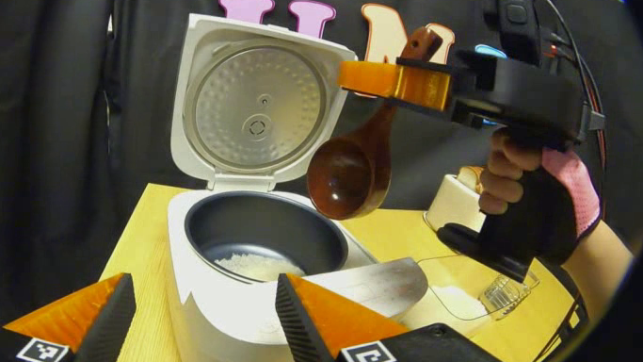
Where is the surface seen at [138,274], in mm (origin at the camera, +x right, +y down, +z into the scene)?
(-241, 160, 347)

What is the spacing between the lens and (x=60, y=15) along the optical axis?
0.324 meters

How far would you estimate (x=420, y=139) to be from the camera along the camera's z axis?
2.925ft

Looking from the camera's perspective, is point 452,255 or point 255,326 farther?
point 452,255

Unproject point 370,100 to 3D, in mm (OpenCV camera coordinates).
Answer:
(146, -241, 801)

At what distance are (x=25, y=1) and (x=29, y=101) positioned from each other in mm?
224

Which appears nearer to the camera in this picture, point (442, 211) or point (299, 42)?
point (299, 42)

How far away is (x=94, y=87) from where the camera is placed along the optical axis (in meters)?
0.487

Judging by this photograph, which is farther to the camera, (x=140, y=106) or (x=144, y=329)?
(x=140, y=106)

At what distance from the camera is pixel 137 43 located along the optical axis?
1.704 feet

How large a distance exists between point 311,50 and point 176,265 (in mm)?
305

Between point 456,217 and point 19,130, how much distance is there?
0.991m

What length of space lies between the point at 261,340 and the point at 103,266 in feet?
2.616

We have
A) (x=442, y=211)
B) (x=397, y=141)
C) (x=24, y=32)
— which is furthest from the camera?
(x=397, y=141)

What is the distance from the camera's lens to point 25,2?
221mm

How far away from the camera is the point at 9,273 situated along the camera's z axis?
1.115ft

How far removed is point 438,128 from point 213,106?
30.06 inches

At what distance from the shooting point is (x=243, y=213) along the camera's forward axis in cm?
41.0

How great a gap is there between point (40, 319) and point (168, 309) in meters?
0.294

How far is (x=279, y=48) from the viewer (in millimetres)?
314

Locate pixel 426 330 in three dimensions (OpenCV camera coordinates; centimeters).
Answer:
(4.3, 5.9, 9.1)

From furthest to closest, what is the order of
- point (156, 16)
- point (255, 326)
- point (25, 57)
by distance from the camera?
point (156, 16)
point (25, 57)
point (255, 326)

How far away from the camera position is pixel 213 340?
0.519ft
